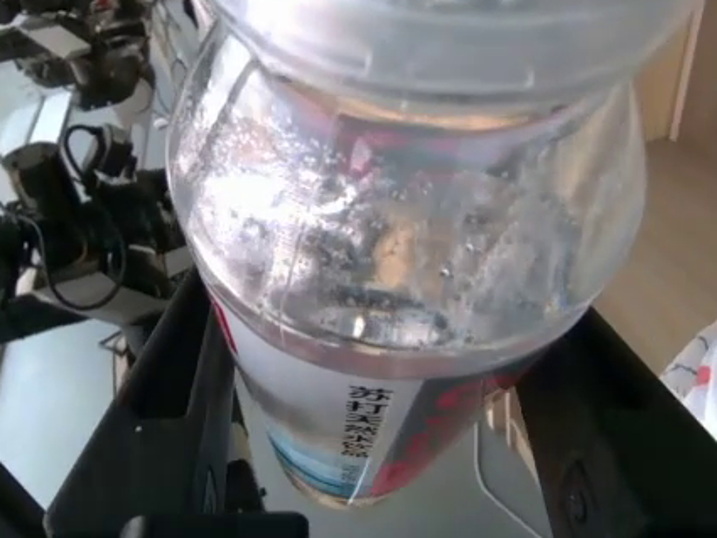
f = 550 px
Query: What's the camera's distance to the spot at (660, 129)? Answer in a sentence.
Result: The distance from the camera to the spot at (660, 129) is 34.6 inches.
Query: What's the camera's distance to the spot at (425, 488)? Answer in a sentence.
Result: The distance from the camera to the spot at (425, 488) is 49.1 inches.
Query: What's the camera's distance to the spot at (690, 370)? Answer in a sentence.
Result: The distance from the camera to the spot at (690, 370) is 20.7 inches.
